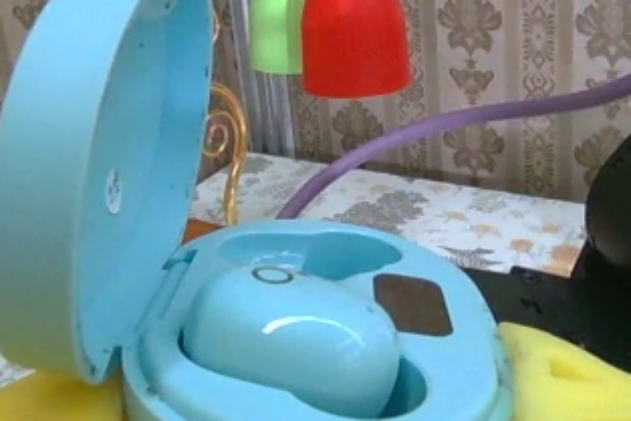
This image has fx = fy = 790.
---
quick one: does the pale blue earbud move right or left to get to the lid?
left
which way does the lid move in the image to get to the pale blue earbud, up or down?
down
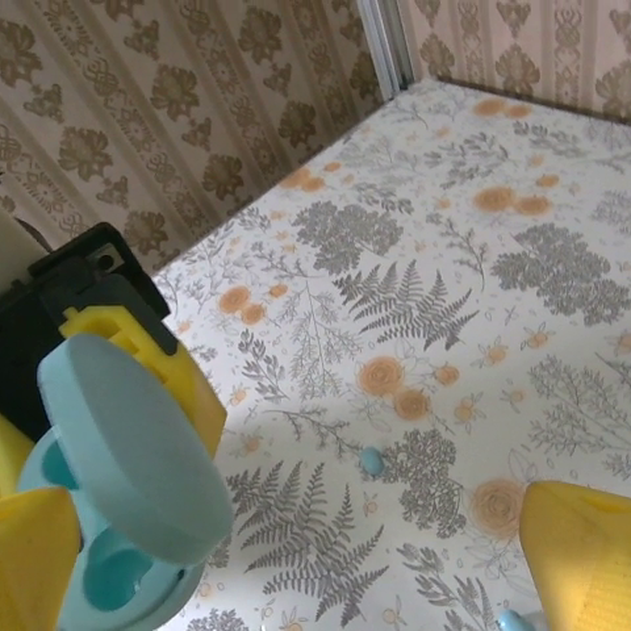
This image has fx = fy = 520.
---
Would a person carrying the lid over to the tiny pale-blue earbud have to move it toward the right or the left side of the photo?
right
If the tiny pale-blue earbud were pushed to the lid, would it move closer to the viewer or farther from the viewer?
closer
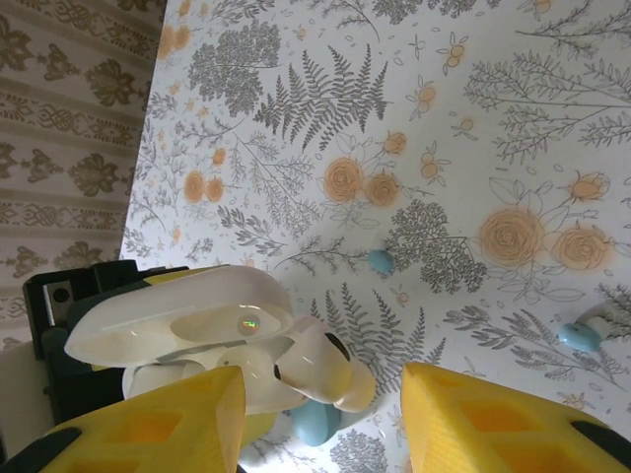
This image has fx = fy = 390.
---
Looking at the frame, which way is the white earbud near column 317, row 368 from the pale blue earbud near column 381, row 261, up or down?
down
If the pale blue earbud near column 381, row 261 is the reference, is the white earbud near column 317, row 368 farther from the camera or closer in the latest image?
closer
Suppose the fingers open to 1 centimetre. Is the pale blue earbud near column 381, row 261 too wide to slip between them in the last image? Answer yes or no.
Yes
